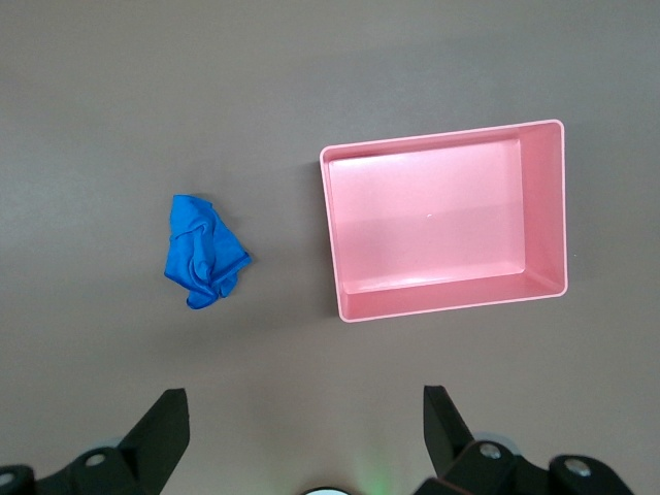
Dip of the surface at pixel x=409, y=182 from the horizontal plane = 1 degree
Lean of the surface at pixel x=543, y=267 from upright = 8 degrees
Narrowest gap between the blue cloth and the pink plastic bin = 12 centimetres
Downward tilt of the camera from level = 80 degrees
